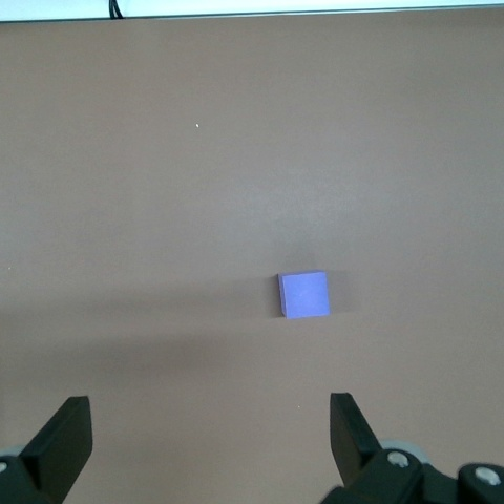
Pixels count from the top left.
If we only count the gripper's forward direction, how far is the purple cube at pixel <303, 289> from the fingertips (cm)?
Around 39.1 cm forward.
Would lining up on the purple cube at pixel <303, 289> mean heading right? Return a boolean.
true
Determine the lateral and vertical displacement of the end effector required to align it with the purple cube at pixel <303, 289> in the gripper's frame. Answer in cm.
You'd move 10.5 cm right and 3.5 cm down.
